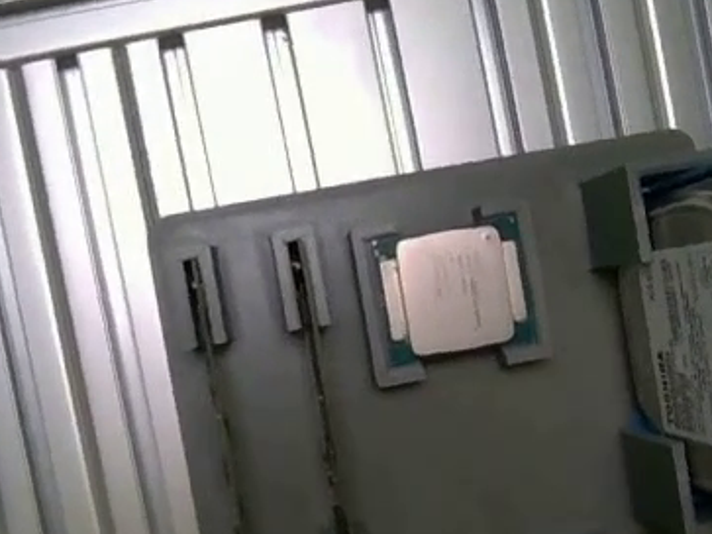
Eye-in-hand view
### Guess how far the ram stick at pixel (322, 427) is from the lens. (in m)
Around 0.280 m

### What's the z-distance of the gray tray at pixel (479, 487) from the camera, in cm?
Around 28.7 cm

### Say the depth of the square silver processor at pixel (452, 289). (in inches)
Around 10.9 in

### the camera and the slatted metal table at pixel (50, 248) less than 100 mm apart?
No

